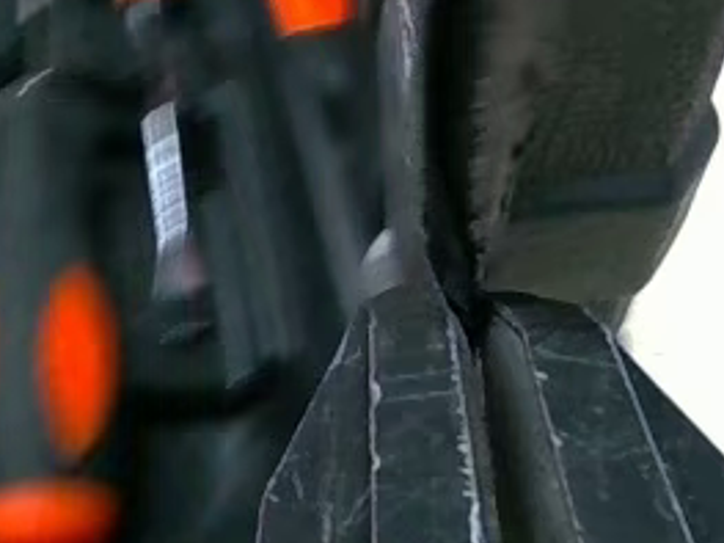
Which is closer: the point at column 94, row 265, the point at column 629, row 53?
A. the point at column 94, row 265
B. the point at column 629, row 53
B. the point at column 629, row 53
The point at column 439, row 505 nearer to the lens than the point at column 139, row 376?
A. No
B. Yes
B. Yes
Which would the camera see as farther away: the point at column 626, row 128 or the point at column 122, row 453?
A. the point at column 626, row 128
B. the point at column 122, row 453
B. the point at column 122, row 453
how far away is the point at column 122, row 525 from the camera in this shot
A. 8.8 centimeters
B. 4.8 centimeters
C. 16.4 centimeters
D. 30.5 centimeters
C. 16.4 centimeters
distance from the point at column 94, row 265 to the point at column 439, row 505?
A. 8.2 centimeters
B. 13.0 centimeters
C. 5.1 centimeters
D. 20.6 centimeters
B. 13.0 centimeters
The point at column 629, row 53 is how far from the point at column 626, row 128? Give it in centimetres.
0.7 centimeters
